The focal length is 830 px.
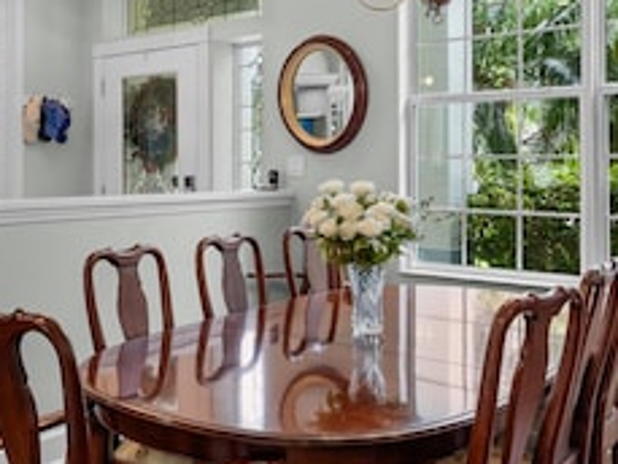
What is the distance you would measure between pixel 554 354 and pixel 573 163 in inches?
67.8

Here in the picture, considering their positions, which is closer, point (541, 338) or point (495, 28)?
point (541, 338)

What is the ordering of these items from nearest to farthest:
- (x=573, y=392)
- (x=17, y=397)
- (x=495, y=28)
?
(x=17, y=397) < (x=573, y=392) < (x=495, y=28)

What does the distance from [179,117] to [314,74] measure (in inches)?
44.2

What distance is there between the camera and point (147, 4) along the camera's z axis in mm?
5562

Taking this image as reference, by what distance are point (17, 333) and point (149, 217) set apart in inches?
90.2

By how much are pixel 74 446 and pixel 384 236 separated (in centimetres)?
128

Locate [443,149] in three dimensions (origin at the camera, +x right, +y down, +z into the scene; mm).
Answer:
(649, -428, 4360)

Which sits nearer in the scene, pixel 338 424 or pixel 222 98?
pixel 338 424

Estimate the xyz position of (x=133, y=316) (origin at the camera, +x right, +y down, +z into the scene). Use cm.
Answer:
(-57, 27, 264)

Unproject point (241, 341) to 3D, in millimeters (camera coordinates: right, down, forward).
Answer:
(-210, 316, 2465)

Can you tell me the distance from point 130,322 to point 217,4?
10.2ft

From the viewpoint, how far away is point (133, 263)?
2.62 m

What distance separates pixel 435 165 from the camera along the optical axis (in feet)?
14.4

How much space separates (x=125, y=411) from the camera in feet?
5.91

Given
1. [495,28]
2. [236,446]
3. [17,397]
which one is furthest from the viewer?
[495,28]

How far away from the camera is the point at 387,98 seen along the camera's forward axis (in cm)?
436

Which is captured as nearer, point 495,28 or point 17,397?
point 17,397

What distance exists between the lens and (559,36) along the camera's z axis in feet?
13.1

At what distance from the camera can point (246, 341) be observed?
2468 millimetres

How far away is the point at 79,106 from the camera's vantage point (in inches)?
226

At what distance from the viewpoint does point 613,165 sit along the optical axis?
3.91m

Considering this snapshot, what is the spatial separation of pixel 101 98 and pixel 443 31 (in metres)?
2.53
